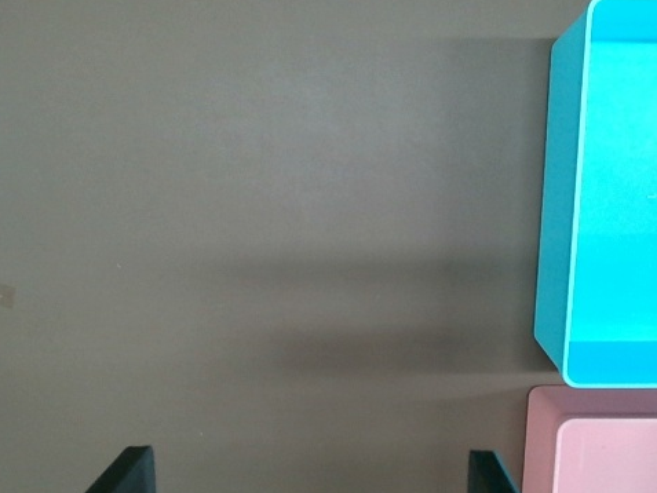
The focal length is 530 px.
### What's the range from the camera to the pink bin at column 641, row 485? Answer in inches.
22.0

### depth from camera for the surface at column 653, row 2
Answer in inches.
16.6

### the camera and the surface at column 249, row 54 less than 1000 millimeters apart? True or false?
True

